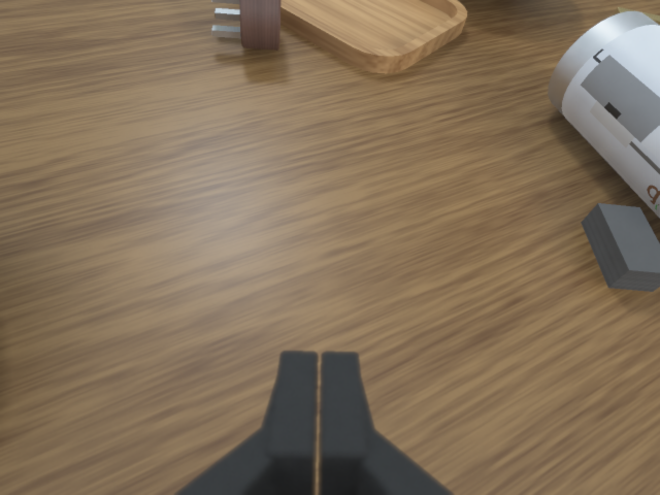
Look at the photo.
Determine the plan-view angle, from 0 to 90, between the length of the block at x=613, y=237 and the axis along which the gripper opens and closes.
About 89°.
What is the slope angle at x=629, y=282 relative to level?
About 90°.
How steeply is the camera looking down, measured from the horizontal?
About 52°.
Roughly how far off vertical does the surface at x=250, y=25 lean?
About 4°.
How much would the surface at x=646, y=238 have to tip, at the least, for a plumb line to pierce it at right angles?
About 0°.
